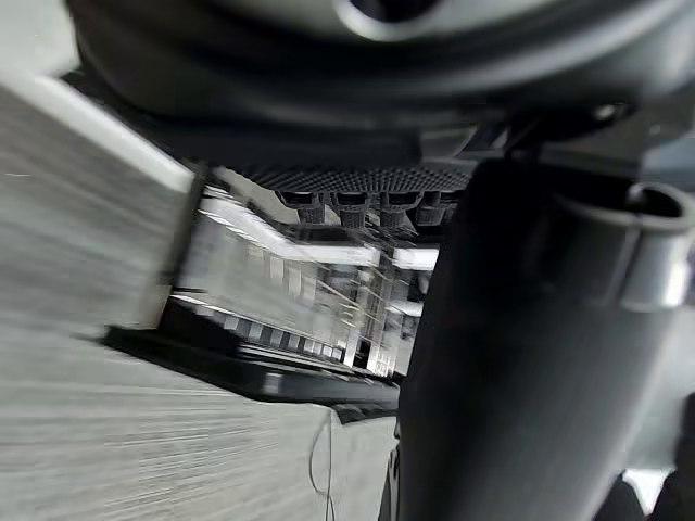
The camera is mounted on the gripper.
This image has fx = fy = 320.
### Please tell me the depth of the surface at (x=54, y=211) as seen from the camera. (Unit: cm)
roughly 59.4 cm

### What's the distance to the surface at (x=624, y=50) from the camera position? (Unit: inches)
roughly 1.6 in

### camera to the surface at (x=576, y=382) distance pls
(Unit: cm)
roughly 5.0 cm

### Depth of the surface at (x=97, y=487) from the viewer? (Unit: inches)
roughly 27.2 in

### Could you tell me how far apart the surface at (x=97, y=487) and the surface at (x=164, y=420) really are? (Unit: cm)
roughly 17.9 cm

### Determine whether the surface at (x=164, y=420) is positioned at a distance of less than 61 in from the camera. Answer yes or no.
yes

